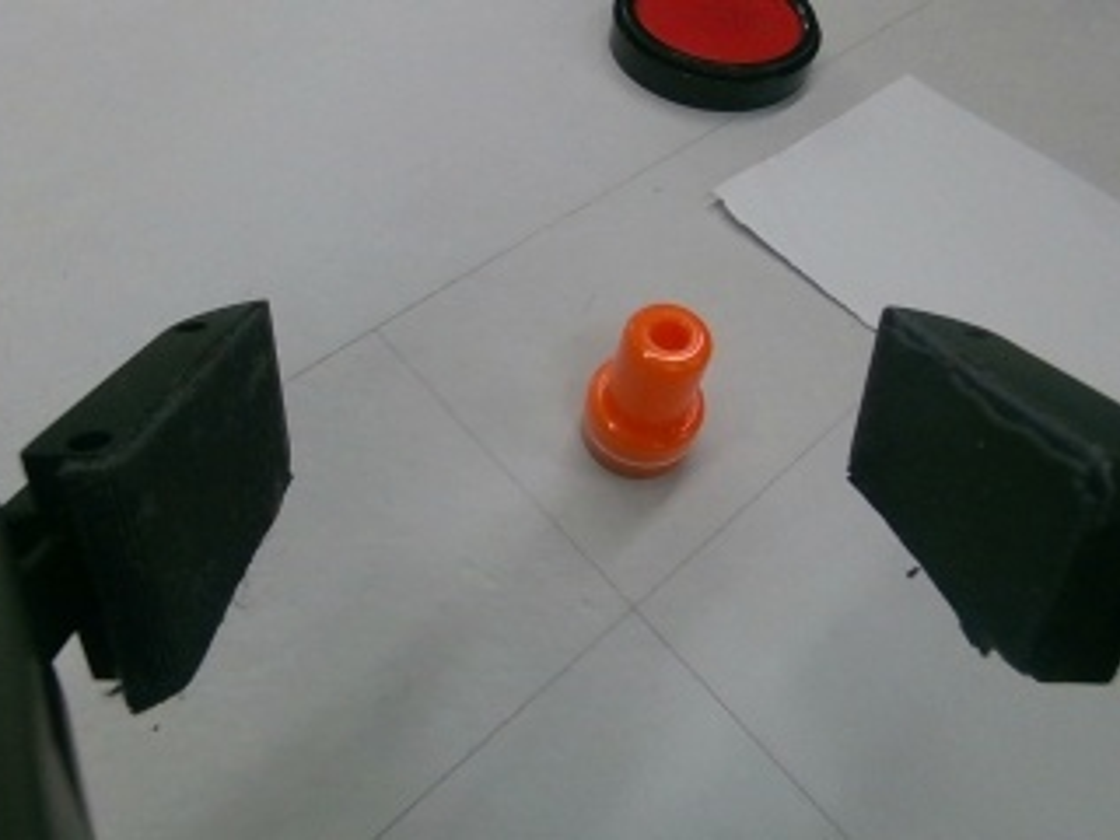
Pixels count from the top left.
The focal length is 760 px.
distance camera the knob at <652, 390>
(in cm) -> 14.8 cm
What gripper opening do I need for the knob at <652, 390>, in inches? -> 0.9 in
